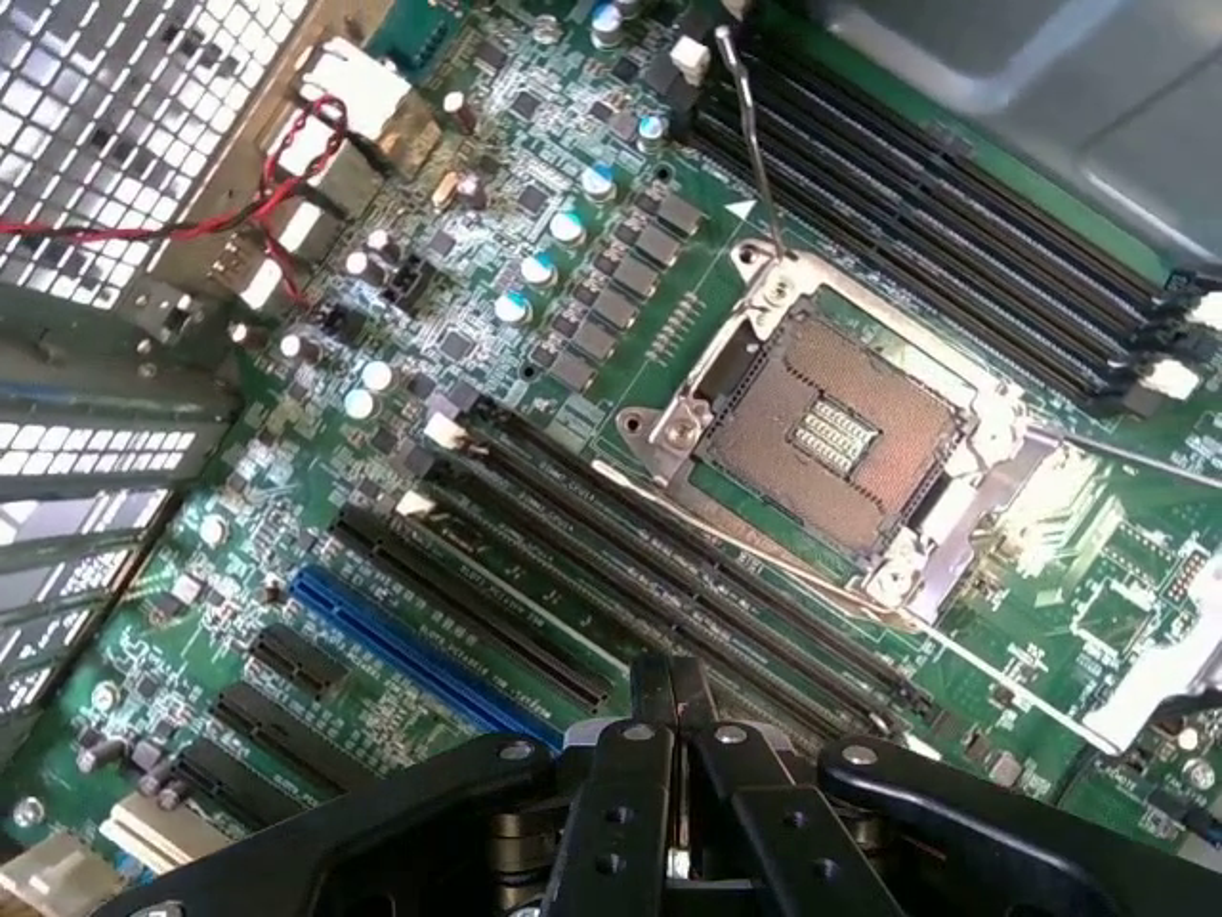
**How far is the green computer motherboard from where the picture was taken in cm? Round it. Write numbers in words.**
twenty centimetres

